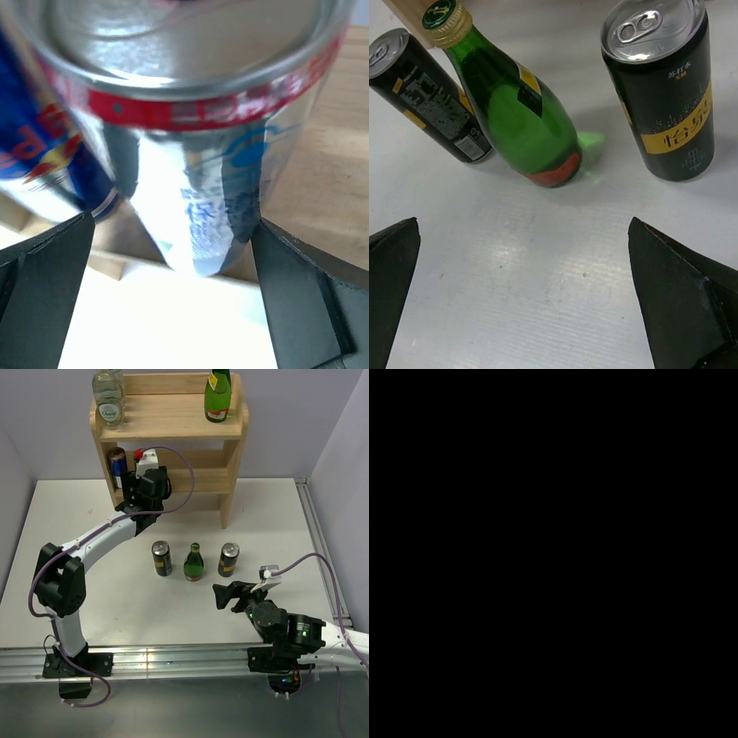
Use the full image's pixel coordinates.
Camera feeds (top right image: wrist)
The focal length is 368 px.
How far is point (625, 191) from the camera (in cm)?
31.7
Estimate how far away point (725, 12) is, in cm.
35.1
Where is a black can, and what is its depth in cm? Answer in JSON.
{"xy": [425, 99], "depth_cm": 32.0}
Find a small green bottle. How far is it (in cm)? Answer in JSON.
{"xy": [523, 115], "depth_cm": 26.6}
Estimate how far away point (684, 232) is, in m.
0.28
